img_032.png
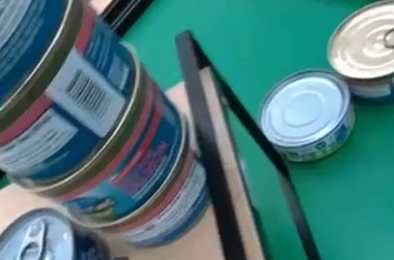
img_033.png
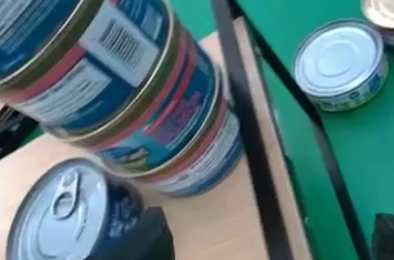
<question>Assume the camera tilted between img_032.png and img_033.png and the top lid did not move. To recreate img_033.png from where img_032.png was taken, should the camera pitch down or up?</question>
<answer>Down.</answer>
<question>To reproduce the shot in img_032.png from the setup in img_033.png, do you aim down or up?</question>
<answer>Up.</answer>
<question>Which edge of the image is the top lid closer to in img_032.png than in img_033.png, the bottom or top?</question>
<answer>Bottom.</answer>
